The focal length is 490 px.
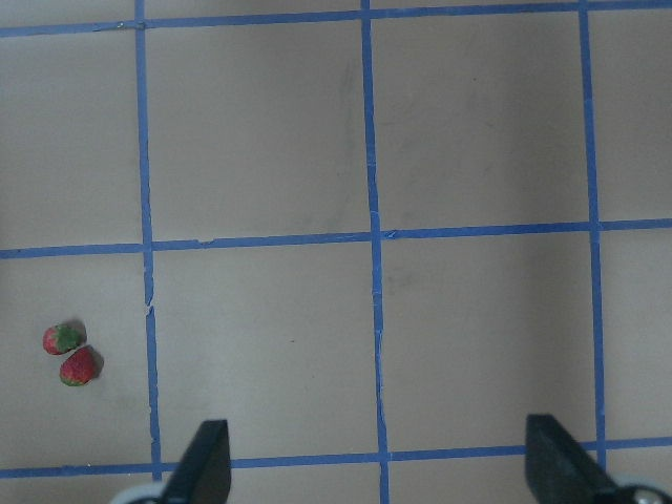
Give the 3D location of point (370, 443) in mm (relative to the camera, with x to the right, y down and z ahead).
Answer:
(35, 205, 527)

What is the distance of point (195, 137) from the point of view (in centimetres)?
52.0

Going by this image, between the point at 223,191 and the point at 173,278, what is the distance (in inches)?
4.22

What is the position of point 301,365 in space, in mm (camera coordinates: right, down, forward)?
(-38, 121, 525)

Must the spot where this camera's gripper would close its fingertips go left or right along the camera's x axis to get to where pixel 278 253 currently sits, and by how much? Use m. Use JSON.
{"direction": "left", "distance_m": 0.075}

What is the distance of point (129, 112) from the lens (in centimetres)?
51.8

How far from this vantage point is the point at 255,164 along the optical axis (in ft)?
1.709

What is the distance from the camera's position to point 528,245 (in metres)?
0.526

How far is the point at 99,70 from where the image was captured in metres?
0.518

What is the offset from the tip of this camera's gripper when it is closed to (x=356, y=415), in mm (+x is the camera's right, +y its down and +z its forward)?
(8, 117, 366)

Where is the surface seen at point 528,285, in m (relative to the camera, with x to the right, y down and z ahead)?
(0.206, 0.034, 0.527)

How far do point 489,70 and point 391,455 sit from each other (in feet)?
1.402

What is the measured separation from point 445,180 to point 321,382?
0.255m

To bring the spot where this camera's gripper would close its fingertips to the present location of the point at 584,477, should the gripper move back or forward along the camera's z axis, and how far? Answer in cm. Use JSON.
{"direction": "back", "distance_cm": 4.9}

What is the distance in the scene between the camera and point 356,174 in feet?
1.715

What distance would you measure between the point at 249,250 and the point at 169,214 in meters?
0.093

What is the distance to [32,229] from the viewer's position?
0.518 metres

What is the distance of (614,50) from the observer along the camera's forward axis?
52.3 cm

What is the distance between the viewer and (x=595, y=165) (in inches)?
20.68

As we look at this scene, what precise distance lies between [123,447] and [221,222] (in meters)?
0.264

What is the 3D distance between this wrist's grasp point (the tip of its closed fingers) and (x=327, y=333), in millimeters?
366

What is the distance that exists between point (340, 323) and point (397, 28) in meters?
0.322
